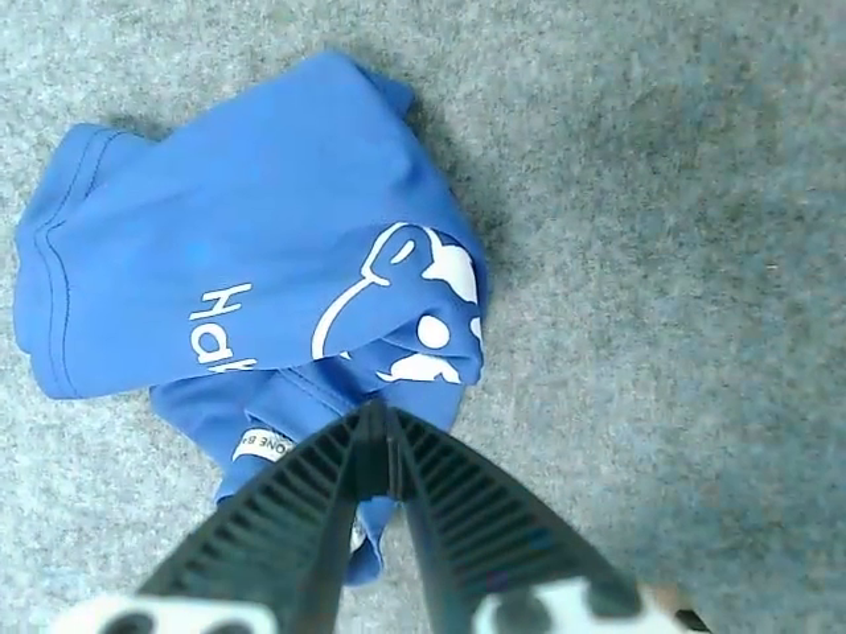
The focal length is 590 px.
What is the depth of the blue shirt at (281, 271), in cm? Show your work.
True size ≈ 17.1 cm
Endpoints: (28, 355), (461, 212)
Size in pixels = √((461 − 28)² + (355 − 212)²) = 456 px
Distance from the camera = focal length × true size / size in pixels = 590 × 17.1 / 456 = 22.1 cm
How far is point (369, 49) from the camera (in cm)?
23.6
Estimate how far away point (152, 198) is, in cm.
21.9
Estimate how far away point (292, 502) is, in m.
0.10
